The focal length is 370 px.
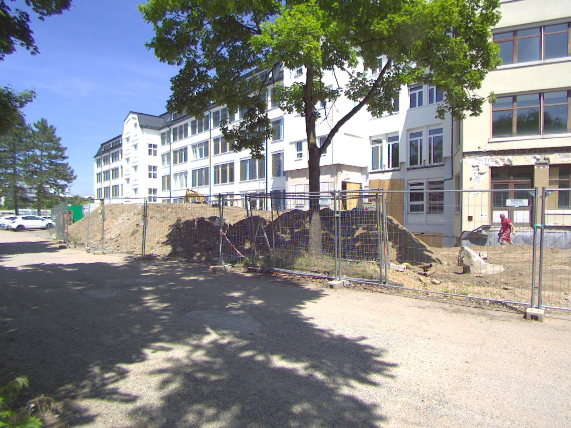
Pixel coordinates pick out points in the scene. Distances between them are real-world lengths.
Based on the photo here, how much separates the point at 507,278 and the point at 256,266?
6162mm

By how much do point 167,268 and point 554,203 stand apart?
24.0 m

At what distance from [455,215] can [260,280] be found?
69.6ft

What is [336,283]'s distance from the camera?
8.01 meters

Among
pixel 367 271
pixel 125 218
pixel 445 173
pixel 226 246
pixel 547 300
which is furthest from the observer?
pixel 445 173

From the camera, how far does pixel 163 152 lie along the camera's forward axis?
2631 inches

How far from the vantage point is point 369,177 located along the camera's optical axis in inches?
1382

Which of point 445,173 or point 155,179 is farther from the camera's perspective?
point 155,179

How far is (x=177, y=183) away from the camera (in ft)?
208

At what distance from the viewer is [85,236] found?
56.3ft

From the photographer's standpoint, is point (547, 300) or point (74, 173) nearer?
point (547, 300)

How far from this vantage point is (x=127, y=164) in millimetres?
69552

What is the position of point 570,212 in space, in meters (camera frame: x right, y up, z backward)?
(16.31, 0.08, -22.08)

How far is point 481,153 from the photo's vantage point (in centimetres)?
2361

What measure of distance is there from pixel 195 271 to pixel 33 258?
5.69 metres

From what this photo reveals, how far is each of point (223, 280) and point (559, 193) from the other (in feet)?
93.1

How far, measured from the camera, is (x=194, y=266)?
10.2m

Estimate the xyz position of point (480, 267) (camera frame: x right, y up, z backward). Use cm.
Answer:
(565, -150, -1104)

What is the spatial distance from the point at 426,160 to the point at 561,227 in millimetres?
11158

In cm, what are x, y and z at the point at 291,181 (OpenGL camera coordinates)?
(53, 320, -3777)

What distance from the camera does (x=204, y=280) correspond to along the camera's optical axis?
8.12 m

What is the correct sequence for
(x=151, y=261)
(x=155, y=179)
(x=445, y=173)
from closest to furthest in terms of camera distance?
(x=151, y=261) → (x=445, y=173) → (x=155, y=179)

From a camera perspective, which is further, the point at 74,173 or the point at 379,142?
the point at 74,173
